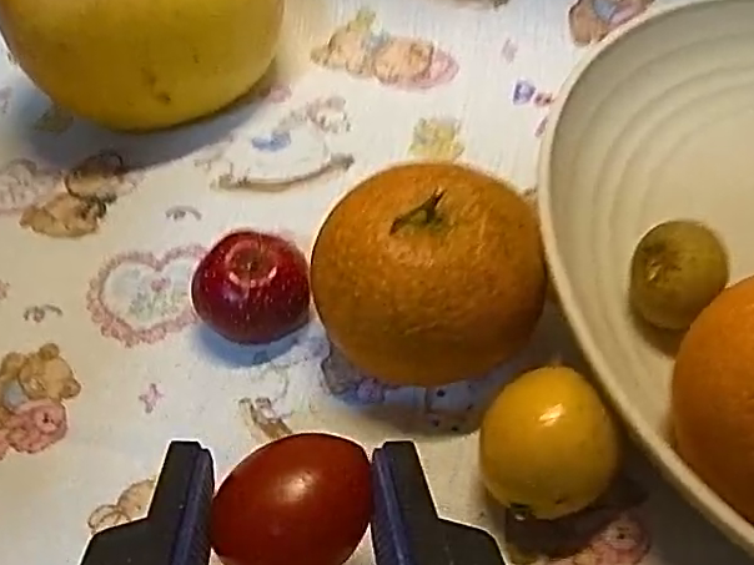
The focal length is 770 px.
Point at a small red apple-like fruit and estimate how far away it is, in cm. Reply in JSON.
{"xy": [252, 283], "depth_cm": 17.1}
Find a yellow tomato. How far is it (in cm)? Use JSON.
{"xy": [551, 447], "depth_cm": 12.8}
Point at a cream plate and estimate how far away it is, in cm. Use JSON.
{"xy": [752, 114], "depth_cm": 19.2}
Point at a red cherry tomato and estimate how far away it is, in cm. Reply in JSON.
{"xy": [293, 508], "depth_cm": 11.1}
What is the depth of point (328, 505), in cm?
11.2
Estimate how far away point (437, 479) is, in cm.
15.3
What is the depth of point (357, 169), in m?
0.216
